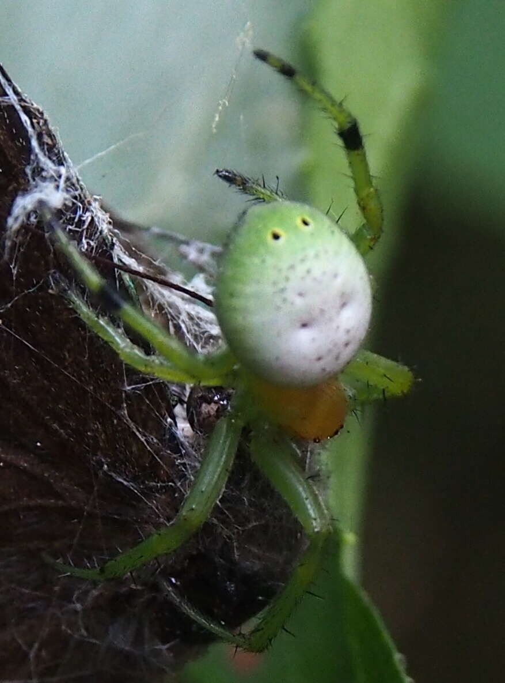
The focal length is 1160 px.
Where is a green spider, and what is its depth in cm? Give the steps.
Position in the image: (265, 357)
Edges: (208, 627), (323, 91)
Size in the image = √((323 - 208)² + (627 - 91)²) = 548 px
Real size ≈ 1.3 cm
Distance from the camera = focal length × real size / size in the image = 1160 × 1.3 / 548 = 2.8 cm
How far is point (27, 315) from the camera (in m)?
0.025
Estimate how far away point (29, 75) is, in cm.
3.6
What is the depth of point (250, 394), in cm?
2.9
